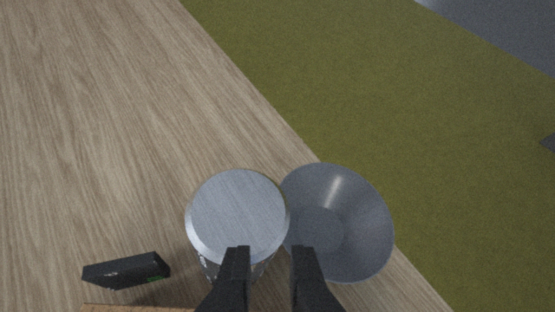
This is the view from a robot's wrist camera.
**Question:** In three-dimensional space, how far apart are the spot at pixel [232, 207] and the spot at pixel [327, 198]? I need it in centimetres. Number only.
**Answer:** 17.0

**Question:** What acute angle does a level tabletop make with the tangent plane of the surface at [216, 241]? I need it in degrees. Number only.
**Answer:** 0

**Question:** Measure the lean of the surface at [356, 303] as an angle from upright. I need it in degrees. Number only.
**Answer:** 90

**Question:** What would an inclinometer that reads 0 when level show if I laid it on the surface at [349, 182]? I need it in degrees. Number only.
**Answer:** 54

